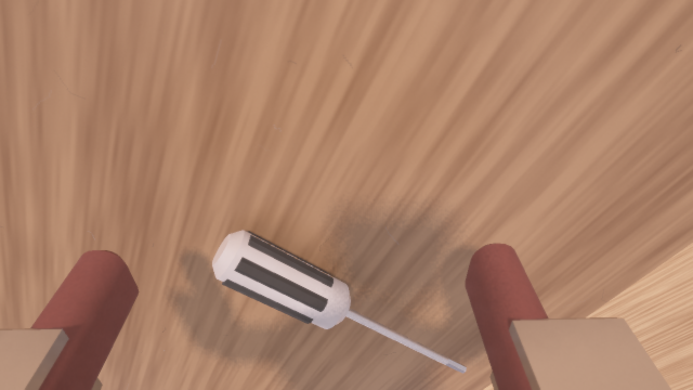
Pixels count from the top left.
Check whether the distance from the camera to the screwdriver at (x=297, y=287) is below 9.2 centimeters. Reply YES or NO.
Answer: NO
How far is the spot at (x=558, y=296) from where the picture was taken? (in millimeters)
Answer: approx. 143 millimeters
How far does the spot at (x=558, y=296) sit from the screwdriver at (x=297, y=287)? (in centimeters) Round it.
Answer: approx. 9 centimeters
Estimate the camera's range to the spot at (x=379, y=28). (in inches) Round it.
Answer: approx. 4 inches
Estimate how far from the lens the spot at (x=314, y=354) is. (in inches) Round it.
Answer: approx. 7 inches
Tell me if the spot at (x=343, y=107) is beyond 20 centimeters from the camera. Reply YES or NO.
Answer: NO
